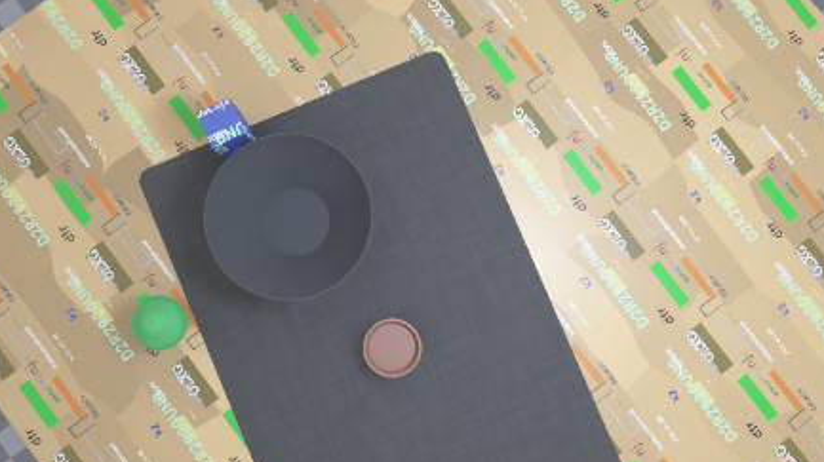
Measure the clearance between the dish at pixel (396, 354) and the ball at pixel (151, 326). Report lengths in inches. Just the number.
7.7

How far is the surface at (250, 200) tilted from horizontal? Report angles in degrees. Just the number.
49

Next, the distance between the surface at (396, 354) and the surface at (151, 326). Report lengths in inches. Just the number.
10.6

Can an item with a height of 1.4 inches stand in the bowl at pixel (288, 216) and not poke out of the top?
yes

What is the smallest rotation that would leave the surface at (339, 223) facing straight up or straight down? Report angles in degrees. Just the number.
47

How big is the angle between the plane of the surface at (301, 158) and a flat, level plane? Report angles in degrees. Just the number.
54

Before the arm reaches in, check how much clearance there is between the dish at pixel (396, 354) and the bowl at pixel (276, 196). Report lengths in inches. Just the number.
3.0

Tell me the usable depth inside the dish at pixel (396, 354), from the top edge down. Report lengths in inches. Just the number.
0.6

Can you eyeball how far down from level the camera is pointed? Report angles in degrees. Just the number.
86

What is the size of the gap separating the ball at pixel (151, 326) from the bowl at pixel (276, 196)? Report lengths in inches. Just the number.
2.9

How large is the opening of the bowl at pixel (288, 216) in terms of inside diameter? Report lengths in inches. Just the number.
6.9

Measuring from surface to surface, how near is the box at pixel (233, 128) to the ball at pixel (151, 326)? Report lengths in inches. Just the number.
6.5

